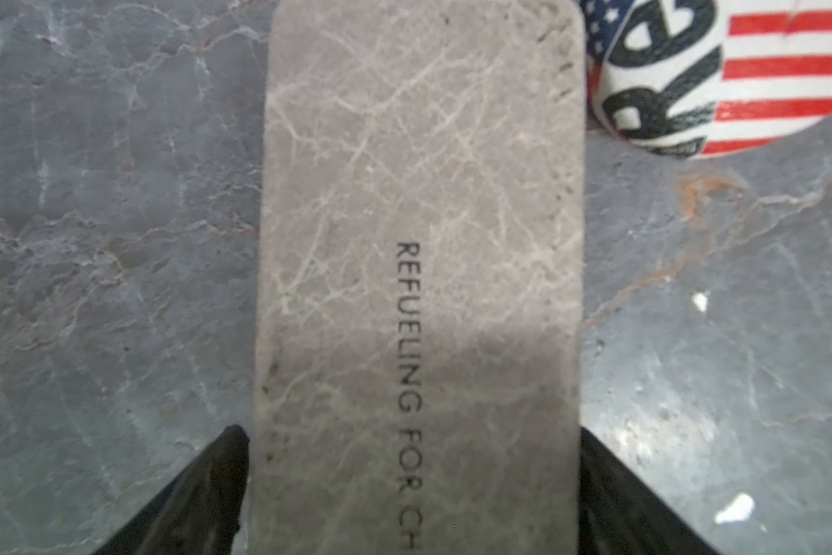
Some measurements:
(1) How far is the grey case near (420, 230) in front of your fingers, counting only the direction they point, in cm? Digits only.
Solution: 0.6
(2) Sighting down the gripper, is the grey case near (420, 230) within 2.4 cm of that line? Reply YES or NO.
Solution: NO
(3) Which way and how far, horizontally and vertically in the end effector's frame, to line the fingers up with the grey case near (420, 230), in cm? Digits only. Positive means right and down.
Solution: (0.3, -5.1)
